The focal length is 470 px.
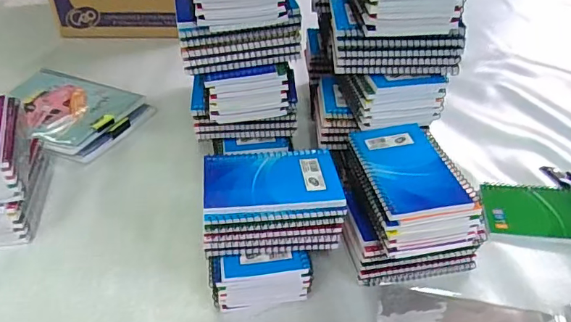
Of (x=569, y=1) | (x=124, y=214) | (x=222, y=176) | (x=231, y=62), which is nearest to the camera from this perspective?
(x=222, y=176)

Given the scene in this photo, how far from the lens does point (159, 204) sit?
0.597 metres

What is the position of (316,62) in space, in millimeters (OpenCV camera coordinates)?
(45, -146, 693)

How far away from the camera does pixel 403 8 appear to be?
441 millimetres

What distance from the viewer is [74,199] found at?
60.1 centimetres

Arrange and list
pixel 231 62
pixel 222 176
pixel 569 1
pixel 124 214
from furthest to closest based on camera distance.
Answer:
pixel 569 1 → pixel 124 214 → pixel 231 62 → pixel 222 176

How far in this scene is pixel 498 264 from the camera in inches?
20.90

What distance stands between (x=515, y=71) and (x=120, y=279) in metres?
0.783

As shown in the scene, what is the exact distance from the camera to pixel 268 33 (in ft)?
1.632

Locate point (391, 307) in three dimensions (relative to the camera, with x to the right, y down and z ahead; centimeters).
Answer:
(10.7, 14.7, 47.2)

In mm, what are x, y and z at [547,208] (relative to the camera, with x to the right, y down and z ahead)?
(317, 58, 569)

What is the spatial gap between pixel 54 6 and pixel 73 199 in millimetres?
538

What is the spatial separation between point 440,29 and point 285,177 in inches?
8.24

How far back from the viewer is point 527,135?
2.370ft

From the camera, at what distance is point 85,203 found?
1.953 ft

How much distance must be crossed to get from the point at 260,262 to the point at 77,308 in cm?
19.3

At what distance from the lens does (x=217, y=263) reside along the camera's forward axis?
0.451 metres

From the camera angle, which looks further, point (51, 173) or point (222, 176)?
point (51, 173)

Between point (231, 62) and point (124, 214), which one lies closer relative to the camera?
point (231, 62)

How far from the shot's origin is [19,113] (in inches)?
22.47

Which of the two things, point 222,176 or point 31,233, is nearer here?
point 222,176

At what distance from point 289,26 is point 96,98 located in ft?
1.296

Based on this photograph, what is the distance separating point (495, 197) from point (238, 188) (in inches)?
13.42
